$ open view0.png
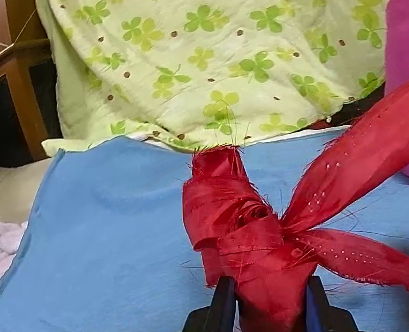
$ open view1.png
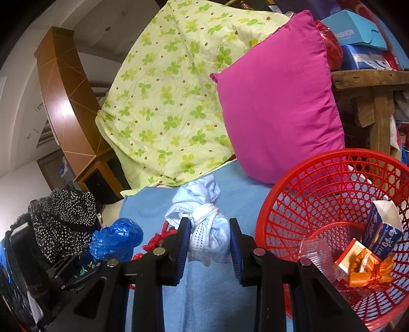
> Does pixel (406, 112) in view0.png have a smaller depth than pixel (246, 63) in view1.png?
yes
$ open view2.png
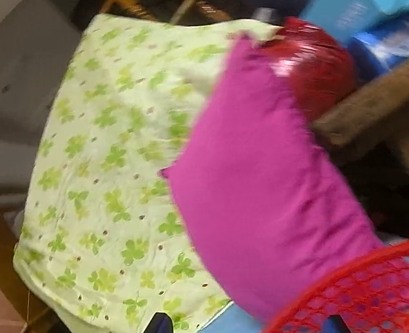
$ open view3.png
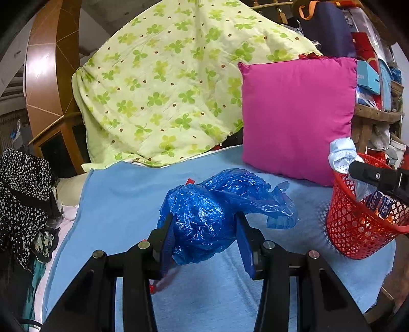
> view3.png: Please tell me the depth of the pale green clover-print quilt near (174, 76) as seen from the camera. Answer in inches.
33.6 inches
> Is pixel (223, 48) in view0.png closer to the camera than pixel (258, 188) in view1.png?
no
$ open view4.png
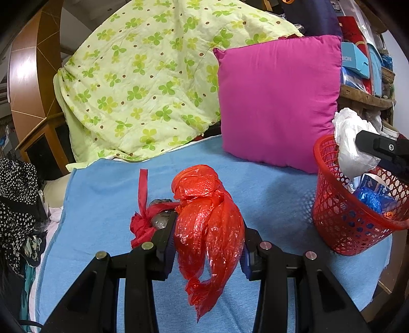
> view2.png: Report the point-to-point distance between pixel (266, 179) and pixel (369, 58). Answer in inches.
11.9 inches
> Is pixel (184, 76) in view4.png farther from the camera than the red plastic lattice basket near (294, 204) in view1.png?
yes
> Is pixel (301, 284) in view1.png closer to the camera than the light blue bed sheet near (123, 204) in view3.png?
yes
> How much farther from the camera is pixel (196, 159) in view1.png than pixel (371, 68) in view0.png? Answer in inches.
10.8 inches
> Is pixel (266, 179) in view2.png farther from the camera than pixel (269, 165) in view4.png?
no
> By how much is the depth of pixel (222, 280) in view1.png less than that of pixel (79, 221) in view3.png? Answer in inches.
7.5 inches
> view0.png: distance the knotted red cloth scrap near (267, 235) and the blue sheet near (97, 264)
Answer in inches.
14.4 inches
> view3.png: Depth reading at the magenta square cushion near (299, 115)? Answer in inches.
12.7 inches
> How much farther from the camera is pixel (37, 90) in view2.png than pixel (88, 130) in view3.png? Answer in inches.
81.7 inches
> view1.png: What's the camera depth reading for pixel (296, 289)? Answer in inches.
2.1 inches
